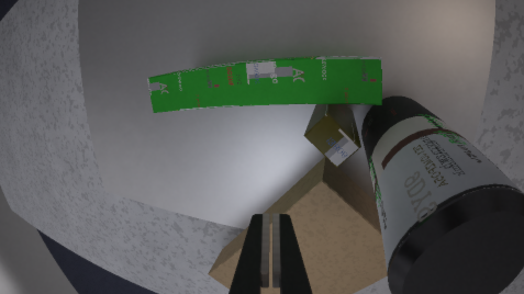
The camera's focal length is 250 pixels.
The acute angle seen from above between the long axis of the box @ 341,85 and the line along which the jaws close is 5°.
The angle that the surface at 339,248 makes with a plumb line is 90°.
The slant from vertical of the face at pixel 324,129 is 90°.
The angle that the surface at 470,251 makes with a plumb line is 90°.
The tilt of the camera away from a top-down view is 27°.
